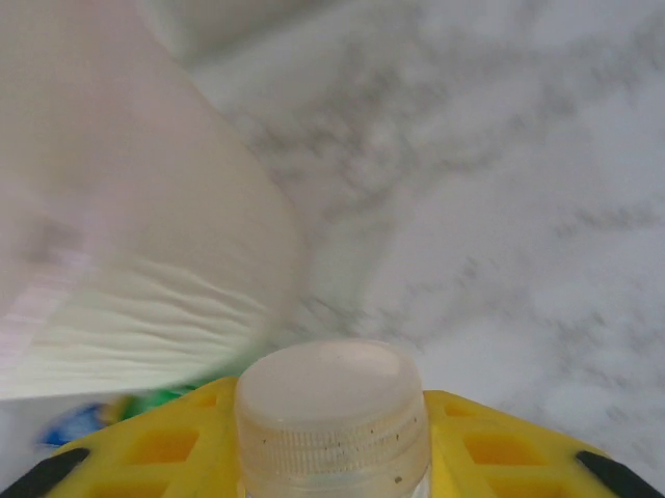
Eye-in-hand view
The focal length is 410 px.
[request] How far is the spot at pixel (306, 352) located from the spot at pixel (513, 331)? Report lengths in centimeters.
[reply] approx. 25.4 cm
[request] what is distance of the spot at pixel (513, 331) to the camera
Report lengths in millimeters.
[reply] approx. 300 mm
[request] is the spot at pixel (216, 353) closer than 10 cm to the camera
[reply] no
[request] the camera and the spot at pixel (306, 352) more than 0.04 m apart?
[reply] yes
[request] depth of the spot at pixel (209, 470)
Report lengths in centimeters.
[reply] approx. 6.1 cm
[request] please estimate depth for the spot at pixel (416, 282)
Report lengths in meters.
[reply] approx. 0.335 m
